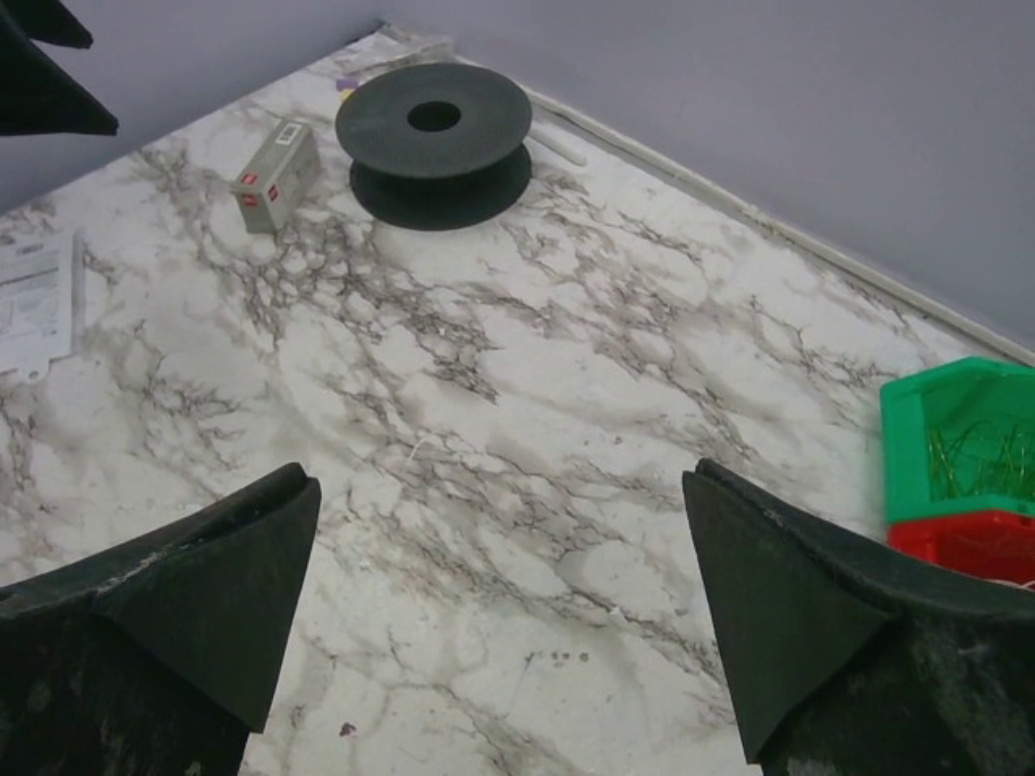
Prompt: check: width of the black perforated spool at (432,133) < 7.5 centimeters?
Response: no

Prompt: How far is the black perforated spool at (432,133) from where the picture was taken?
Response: approx. 24.6 inches

